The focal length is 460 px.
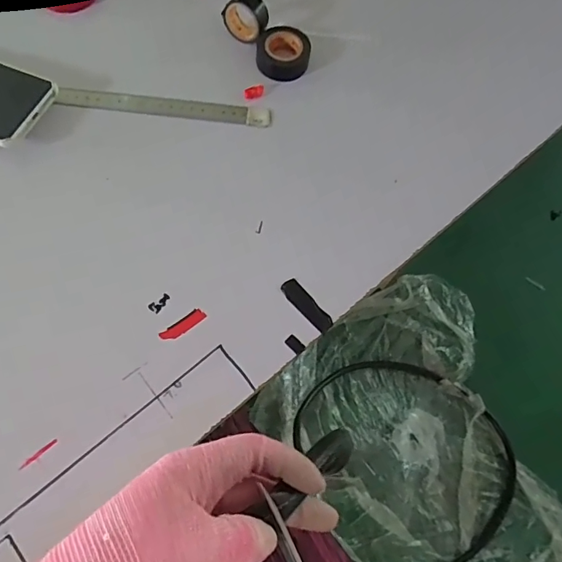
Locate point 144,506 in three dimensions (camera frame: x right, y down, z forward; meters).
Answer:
(-0.065, 0.107, 0.211)

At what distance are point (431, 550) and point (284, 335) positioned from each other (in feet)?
2.700

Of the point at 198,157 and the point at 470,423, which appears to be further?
the point at 470,423

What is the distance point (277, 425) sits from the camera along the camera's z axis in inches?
39.07

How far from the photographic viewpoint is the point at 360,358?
1.092 meters

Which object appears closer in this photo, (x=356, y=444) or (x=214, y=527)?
(x=214, y=527)

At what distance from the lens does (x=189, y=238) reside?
1.307 ft

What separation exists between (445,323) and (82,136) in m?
0.945

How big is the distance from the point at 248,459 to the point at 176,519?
0.165 feet

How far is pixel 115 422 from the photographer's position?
32.6cm

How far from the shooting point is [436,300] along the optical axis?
1.163m

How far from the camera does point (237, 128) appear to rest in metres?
0.435

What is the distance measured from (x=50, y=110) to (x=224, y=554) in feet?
1.304

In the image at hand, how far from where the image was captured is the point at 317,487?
0.823 feet

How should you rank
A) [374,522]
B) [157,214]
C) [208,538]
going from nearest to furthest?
1. [208,538]
2. [157,214]
3. [374,522]

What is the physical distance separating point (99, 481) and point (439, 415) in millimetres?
834

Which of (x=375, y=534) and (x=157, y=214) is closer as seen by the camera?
(x=157, y=214)

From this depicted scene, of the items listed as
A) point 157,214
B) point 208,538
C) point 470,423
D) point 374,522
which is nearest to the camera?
point 208,538

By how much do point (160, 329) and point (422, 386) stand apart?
2.805 feet

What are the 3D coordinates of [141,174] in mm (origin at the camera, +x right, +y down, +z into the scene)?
(-127, -95, 411)

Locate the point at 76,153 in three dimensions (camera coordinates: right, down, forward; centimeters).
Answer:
(-18.5, -11.5, 40.7)

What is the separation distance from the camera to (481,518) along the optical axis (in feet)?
3.222

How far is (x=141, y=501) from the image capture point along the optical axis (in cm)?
21.3
